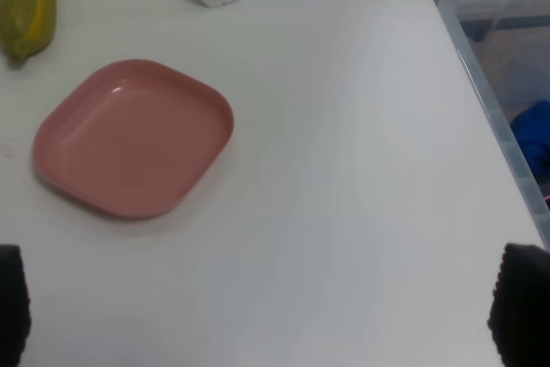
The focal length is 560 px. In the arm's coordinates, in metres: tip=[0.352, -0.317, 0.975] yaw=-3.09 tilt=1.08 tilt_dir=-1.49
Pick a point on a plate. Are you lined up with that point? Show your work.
Plate: pixel (127, 145)
Spot straight below the gripper: below the picture
Gap right in the picture ≈ -0.115 m
Gap up in the picture ≈ 0.237 m
Picture right, in the arm's axes = (cos(yaw), sin(yaw)) = (cos(-3.09), sin(-3.09)) = (-0.999, -0.052)
Picture up, in the arm's axes = (-sin(yaw), cos(yaw)) = (0.052, -0.999)
Move = gap right × picture right + gap up × picture up = -0.115 × (-0.999, -0.052) + 0.237 × (0.052, -0.999) = (0.127, -0.231) m
Goal = tip + move = (0.352, -0.317) + (0.127, -0.231) = (0.479, -0.548) m
Length of the move = √(0.127² + (-0.231)²) = 0.264 m
Lined up (within 0.02 m)? 0.264 ≥ 0.02, so no
